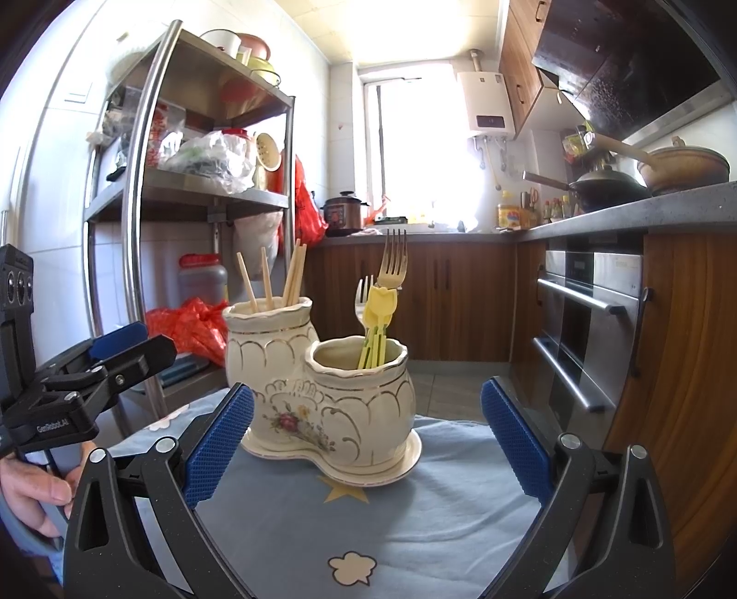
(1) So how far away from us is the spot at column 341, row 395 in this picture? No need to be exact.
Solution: 19 centimeters.
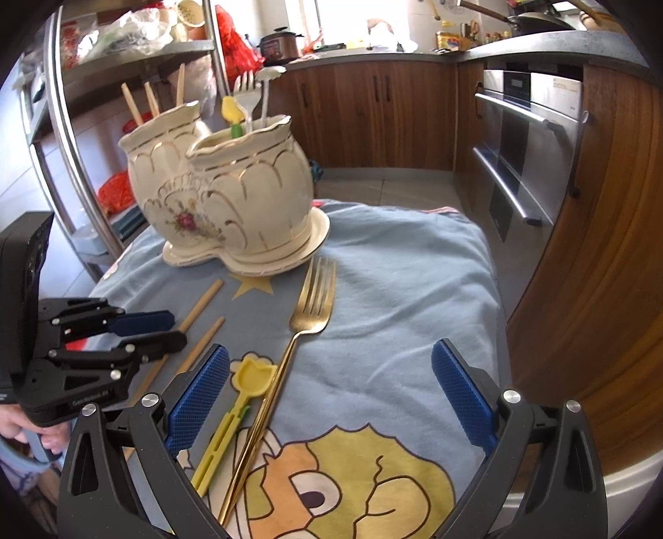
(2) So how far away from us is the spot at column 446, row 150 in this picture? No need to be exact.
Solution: 122 centimeters.
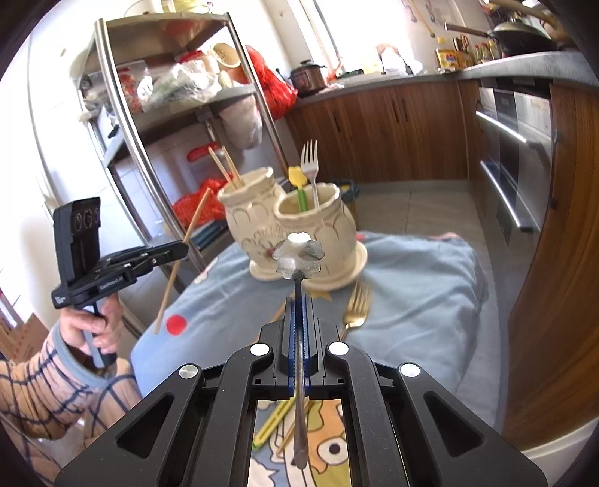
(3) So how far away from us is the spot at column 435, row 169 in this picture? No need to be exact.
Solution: 126 centimeters.
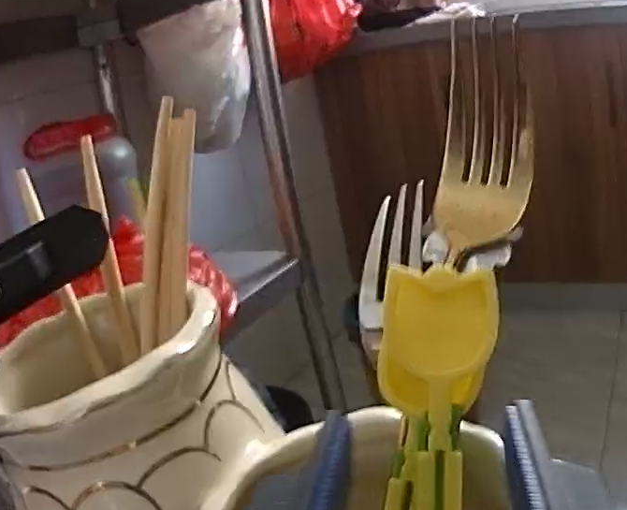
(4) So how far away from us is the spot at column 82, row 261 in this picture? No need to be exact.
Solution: 15 centimeters.
